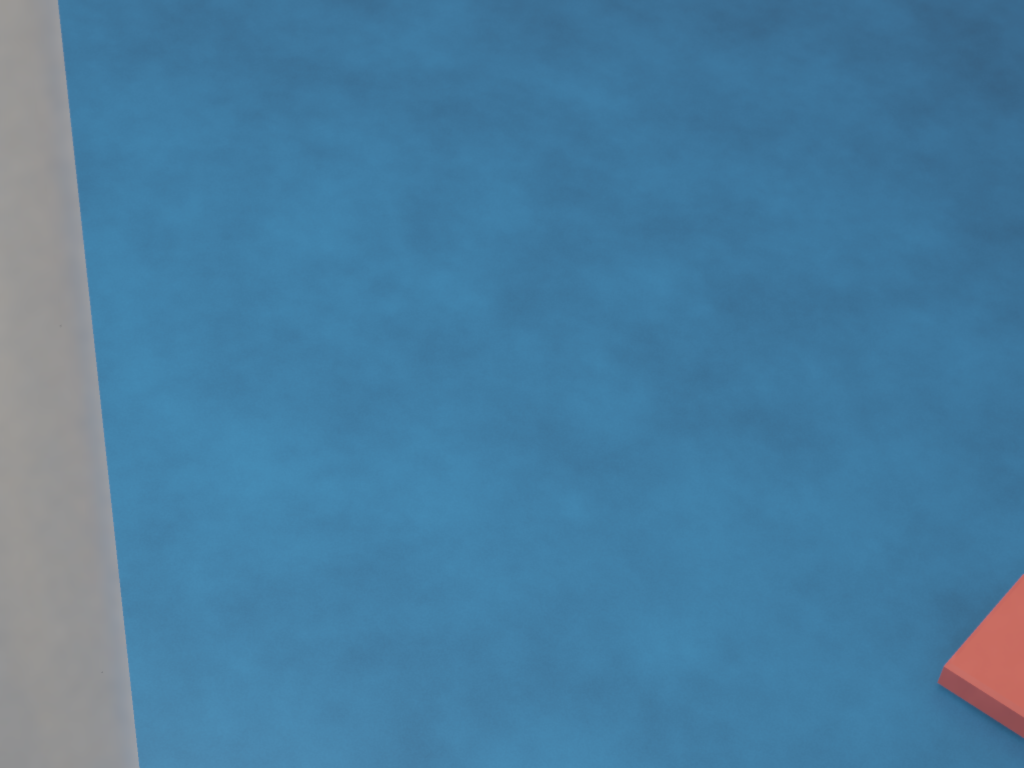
Check whether the distance from the camera to point x=32, y=626 exceeds 1200 mm.
Options: No | Yes
Answer: No
Which is closest to the camera between point x=963, y=655 and point x=739, y=242?
Options: point x=739, y=242 | point x=963, y=655
Answer: point x=963, y=655
How far do you reckon point x=32, y=626 is from point x=37, y=431?
Options: 57 mm | 34 mm
Answer: 57 mm
Please estimate how far point x=488, y=362 lies from point x=50, y=81.
Options: 357 mm | 648 mm
Answer: 648 mm
